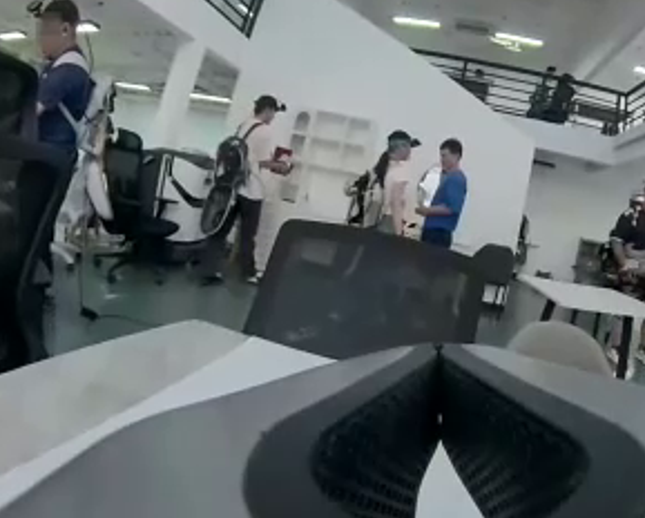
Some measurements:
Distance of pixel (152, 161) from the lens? 288.7 cm.
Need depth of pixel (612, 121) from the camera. 322.0 cm.
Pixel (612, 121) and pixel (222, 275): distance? 523.7 cm.
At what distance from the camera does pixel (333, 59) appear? 339.0 cm.
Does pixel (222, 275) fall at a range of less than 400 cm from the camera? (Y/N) Y.
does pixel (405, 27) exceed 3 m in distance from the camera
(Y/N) Y.
